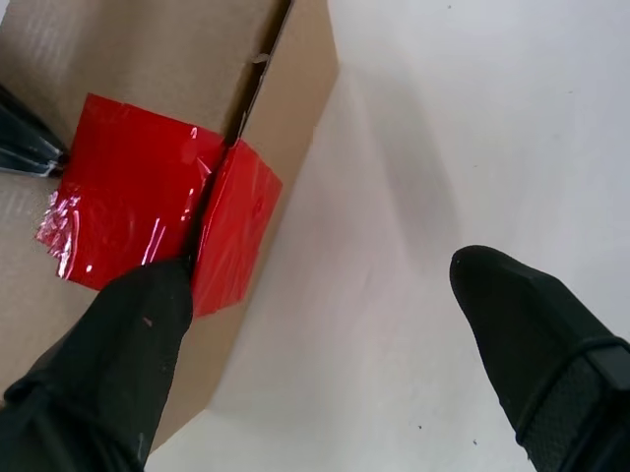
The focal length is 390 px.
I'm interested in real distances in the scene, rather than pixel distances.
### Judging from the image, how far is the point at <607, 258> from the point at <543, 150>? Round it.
Best guess: 4 centimeters.

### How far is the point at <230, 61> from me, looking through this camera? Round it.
About 10 centimeters from the camera.

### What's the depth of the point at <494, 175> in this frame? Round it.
14 centimeters, roughly.

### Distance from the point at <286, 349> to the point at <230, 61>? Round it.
Around 11 centimeters.

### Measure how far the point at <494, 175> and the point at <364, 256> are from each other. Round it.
About 6 centimeters.

